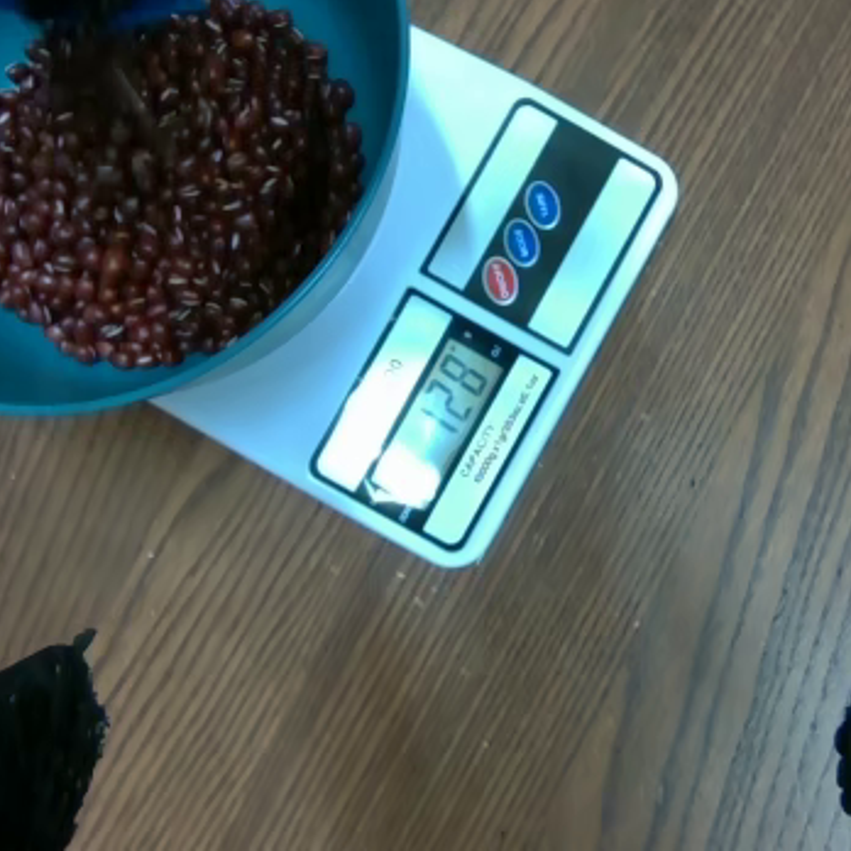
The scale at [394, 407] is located 16.6 centimetres from the end effector's fingertips.
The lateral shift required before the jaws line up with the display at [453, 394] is 1.1 centimetres to the left.
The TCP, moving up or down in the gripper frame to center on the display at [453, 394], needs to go 3.5 centimetres down.
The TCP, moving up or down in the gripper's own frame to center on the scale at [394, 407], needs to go 3.8 centimetres down.
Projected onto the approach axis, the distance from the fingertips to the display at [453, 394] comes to 16.2 centimetres.
